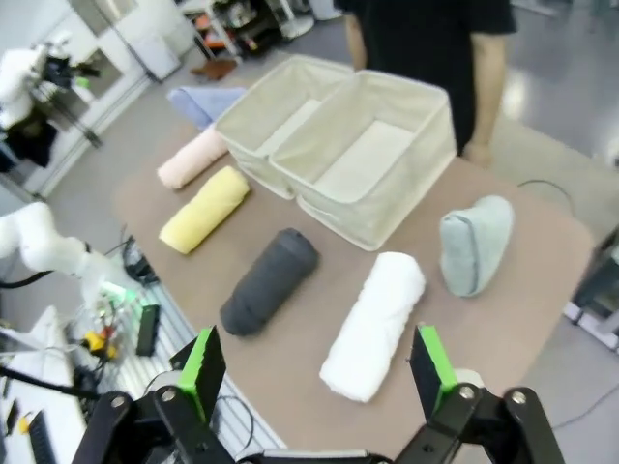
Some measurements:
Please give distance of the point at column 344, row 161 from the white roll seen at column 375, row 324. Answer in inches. Looks like 15.2 in.
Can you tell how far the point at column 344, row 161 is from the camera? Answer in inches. 28.9 in or so.
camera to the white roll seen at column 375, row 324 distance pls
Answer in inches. Its depth is about 18.4 in.
